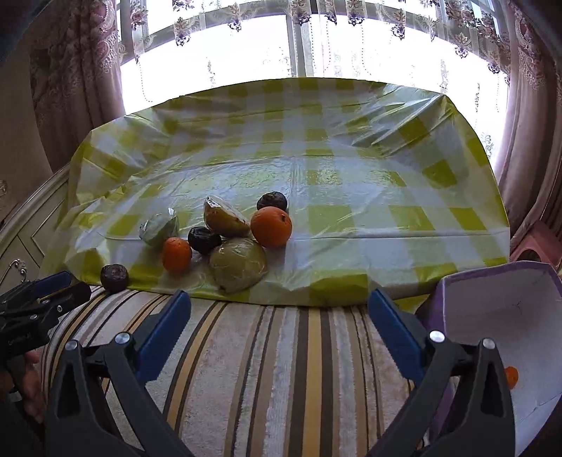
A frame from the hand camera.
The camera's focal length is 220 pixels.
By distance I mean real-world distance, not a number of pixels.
The distance of the spot at pixel <411, 180> from the spot at pixel <291, 87> is about 468mm.
The spot at pixel <411, 180> has a depth from the camera of 328mm.
The spot at pixel <321, 234> sits 247mm from the camera.
